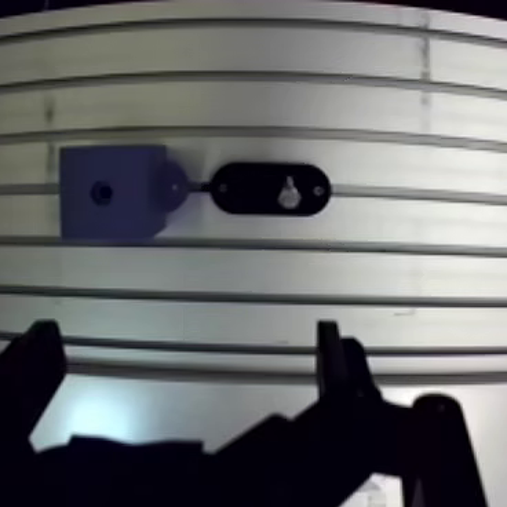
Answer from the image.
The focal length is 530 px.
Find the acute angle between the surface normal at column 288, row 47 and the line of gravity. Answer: 0°.
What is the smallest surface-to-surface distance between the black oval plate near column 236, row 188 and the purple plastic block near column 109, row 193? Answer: 2 centimetres.
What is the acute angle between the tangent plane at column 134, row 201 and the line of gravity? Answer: 89°.
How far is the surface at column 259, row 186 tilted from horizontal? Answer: 6°.
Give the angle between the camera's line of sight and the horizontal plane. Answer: 79°.
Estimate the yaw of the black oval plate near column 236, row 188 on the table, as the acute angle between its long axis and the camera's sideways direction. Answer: 3°.
